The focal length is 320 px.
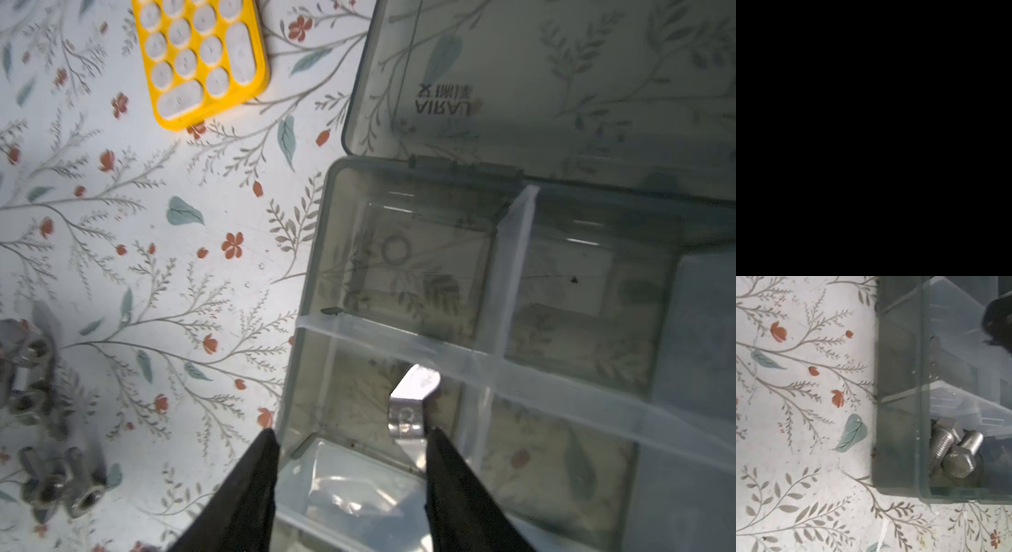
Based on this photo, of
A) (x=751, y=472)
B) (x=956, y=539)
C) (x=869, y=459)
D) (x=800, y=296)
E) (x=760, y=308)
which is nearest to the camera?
(x=751, y=472)

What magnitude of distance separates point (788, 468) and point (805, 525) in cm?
3.5

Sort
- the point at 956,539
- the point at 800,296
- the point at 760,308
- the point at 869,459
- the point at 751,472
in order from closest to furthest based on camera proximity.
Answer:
the point at 751,472, the point at 760,308, the point at 800,296, the point at 869,459, the point at 956,539

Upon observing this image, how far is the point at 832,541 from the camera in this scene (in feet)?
0.653

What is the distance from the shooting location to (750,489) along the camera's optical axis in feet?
0.545

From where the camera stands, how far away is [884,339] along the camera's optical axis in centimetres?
24.7

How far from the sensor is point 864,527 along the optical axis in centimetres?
22.0

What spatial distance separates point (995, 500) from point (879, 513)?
0.288 feet

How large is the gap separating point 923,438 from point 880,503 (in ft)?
0.207

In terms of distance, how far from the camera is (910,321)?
0.227 m

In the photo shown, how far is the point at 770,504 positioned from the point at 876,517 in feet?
0.279

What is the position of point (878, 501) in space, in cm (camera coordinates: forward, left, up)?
(23.3, -0.2, -6.1)

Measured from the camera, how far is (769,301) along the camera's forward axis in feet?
0.636

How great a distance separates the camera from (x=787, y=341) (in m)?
0.199

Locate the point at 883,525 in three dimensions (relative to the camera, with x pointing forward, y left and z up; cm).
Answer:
(23.4, -0.6, -7.7)

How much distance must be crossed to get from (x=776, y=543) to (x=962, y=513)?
0.191m

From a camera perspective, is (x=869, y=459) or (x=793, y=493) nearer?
(x=793, y=493)

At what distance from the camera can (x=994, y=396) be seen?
25.5 cm

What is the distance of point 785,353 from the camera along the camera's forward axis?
0.196 m

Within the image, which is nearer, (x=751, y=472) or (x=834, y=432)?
(x=751, y=472)

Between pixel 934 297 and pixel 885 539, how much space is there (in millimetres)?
164

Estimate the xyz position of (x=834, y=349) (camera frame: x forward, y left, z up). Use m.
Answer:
(0.225, 0.029, 0.040)
